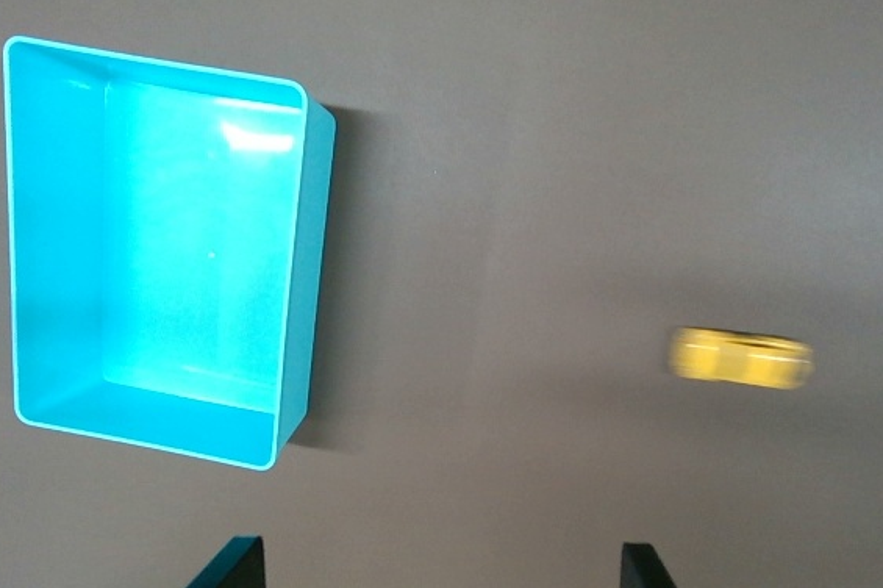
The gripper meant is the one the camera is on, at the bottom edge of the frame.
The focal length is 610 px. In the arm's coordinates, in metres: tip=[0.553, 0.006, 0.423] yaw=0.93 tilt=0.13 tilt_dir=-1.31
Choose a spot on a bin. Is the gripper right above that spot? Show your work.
Bin: at (297, 263)
Going straight down, the gripper lands at: (507, 327)
Error right in the picture ≈ -0.173 m
Error up in the picture ≈ 0.068 m
Picture right, in the arm's axes = (cos(yaw), sin(yaw)) = (cos(0.93), sin(0.93)) = (0.598, 0.802)
Picture up, in the arm's axes = (-sin(yaw), cos(yaw)) = (-0.802, 0.598)
Move = error right × picture right + error up × picture up = -0.173 × (0.598, 0.802) + 0.068 × (-0.802, 0.598) = (-0.158, -0.098) m
Goal = tip + move = (0.553, 0.006) + (-0.158, -0.098) = (0.395, -0.092) m
Distance to move = √((-0.158)² + (-0.098)²) = 0.186 m
Lined up (within 0.02 m)? 0.186 ≥ 0.02, so no
